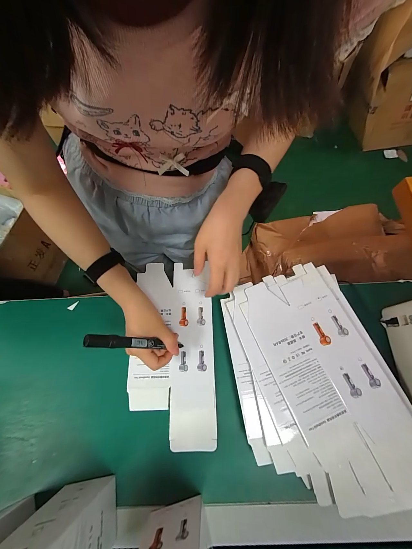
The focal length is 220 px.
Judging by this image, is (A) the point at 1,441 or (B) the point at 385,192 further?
(B) the point at 385,192

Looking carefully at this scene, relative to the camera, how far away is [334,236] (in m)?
1.041

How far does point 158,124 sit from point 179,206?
0.556 feet

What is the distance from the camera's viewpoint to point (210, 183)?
1.303 feet

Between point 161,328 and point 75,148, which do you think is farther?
point 75,148

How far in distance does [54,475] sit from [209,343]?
0.949ft

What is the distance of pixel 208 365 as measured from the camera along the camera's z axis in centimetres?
35.4

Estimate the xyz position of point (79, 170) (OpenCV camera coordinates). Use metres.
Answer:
(-0.211, -0.175, 0.371)

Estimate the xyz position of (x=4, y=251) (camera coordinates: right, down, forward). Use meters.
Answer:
(-0.845, -0.095, 0.930)

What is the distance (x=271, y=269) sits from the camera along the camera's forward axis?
1.061 metres

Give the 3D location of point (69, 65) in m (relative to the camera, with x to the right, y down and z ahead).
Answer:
(-0.078, -0.119, 0.127)

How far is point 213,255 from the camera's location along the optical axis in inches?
11.45

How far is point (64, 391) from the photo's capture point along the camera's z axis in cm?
38.4

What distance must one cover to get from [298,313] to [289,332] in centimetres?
3.1

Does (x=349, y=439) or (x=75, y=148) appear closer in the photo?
(x=349, y=439)

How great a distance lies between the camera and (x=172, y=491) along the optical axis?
1.042ft

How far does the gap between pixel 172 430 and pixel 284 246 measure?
94.7cm

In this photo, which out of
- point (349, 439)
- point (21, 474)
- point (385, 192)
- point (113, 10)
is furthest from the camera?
point (385, 192)

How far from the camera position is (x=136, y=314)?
322mm

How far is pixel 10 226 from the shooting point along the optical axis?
3.216ft

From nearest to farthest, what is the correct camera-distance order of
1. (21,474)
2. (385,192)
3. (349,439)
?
(349,439) < (21,474) < (385,192)

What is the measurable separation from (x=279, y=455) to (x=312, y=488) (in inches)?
2.42

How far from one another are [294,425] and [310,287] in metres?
0.189
